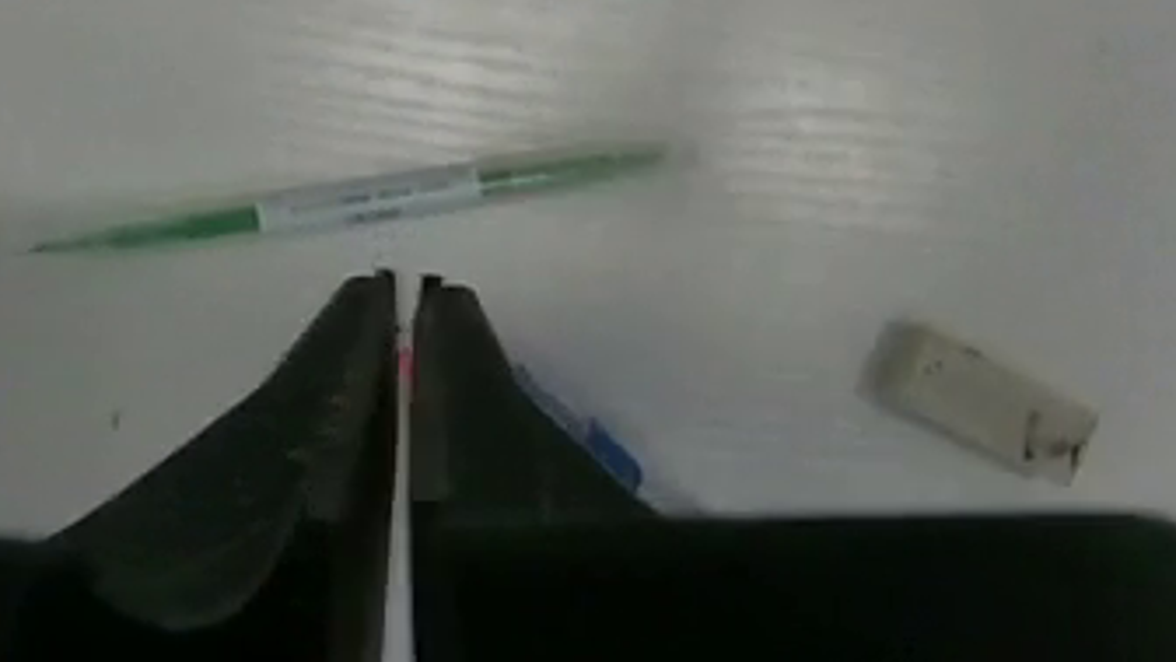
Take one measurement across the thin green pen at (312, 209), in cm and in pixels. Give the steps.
Physical span: about 14.1 cm
Edges: (37, 254), (676, 151)
Span in pixels = sqrt((676 - 37)^2 + (254 - 151)^2) = 647 px
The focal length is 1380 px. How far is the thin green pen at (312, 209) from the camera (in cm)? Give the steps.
Distance = focal length * physical span / span in pixels = 1380 * 14.1 / 647 = 30.1 cm
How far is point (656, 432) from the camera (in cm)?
31.6
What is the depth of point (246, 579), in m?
0.069
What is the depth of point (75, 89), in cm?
28.2
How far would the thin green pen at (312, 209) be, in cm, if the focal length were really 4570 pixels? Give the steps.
Distance = focal length * physical span / span in pixels = 4570 * 14.1 / 647 = 99.6 cm
